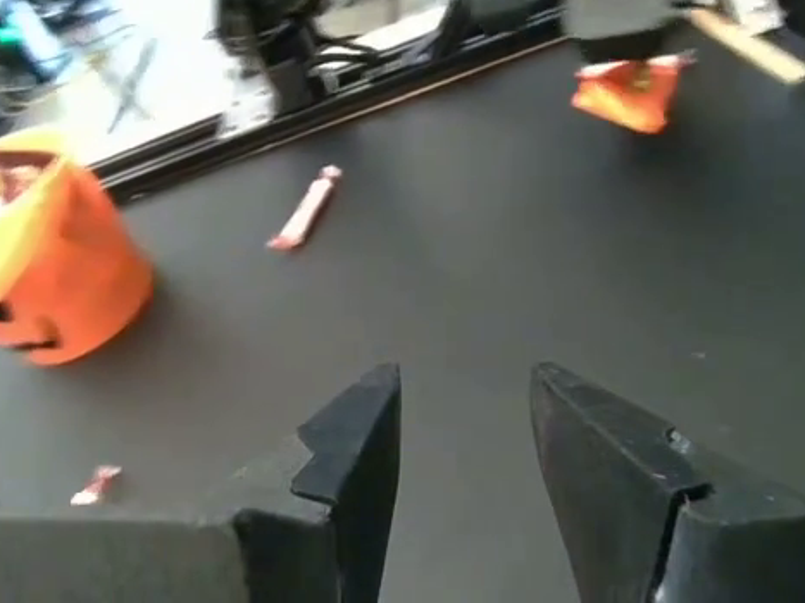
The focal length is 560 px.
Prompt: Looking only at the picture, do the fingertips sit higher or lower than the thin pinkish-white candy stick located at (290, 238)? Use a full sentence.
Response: In the picture, the fingertips appear lower than the thin pinkish-white candy stick located at (290, 238).

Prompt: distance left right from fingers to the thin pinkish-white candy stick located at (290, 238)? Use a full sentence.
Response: The TCP must translate sideways to align with the thin pinkish-white candy stick located at (290, 238), by 10.5 centimetres left.

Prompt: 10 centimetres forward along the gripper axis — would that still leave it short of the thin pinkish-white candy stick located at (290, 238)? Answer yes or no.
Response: yes

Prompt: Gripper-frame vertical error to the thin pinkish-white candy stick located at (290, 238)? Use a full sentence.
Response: In the tool frame, the vertical correction needed to align with the thin pinkish-white candy stick located at (290, 238) is 4.2 centimetres down.

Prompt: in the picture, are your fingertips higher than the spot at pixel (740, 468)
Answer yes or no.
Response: Yes.

